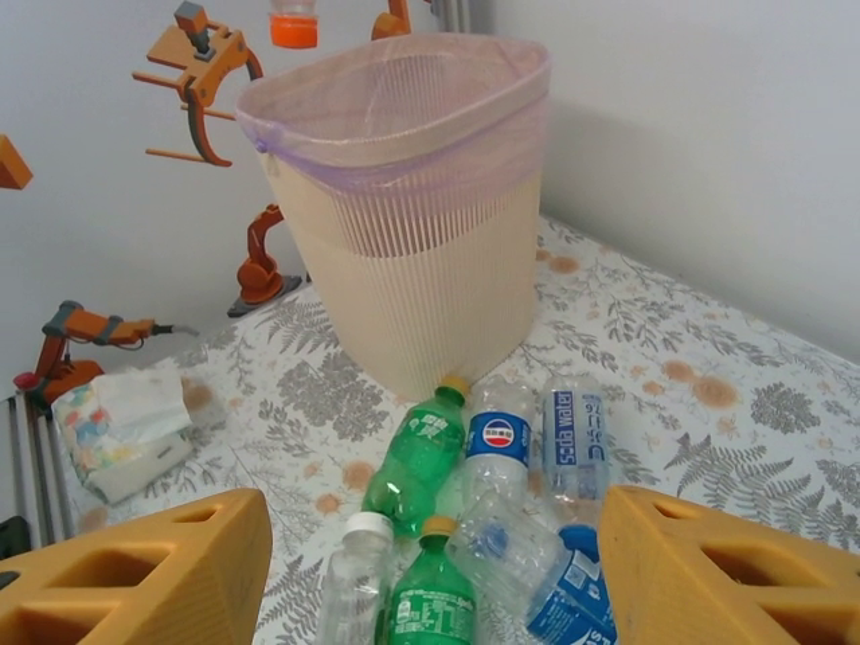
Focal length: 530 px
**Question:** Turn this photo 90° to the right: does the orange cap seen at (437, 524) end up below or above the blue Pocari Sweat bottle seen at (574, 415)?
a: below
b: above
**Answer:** b

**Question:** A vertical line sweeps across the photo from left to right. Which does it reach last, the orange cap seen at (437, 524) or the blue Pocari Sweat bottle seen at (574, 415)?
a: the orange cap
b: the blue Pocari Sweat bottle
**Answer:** b

